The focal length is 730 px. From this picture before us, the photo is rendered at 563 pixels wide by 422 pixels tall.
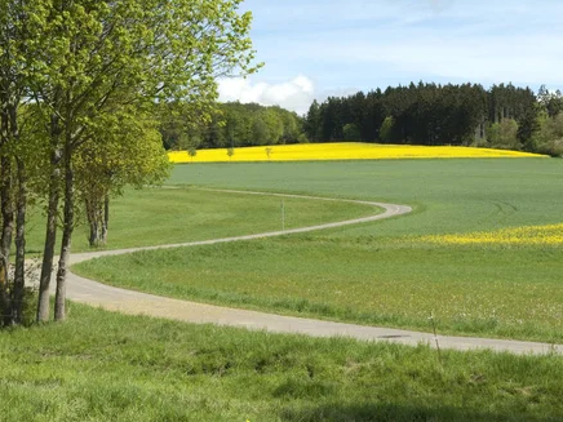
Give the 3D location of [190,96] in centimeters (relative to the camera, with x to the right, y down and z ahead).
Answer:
(-206, -261, 1670)

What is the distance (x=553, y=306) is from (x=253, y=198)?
47439mm

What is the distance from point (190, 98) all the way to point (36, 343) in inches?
245

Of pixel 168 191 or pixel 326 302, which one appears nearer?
pixel 326 302

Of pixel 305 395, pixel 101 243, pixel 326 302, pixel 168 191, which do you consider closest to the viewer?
pixel 305 395

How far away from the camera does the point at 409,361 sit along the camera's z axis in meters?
11.8

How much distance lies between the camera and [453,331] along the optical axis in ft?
52.3

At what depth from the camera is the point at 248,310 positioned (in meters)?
19.8

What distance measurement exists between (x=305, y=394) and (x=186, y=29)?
353 inches

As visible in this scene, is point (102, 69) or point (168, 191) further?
point (168, 191)

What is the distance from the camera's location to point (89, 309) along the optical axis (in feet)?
64.0

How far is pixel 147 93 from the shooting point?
647 inches

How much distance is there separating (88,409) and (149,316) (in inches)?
334

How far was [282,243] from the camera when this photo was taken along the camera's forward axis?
125ft

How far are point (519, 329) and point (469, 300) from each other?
18.3 ft

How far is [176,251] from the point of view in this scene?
3473 cm

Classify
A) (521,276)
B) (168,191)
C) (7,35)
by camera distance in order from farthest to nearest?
(168,191) > (521,276) > (7,35)

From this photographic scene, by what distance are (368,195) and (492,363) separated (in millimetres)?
56899

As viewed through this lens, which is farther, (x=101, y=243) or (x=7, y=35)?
(x=101, y=243)

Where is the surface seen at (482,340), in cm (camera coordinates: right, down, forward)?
(415, 267, 1497)

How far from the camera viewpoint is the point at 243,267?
31726 mm

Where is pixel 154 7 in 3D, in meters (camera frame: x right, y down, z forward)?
(-2.76, -4.44, 16.05)

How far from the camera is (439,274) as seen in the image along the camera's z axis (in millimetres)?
27723
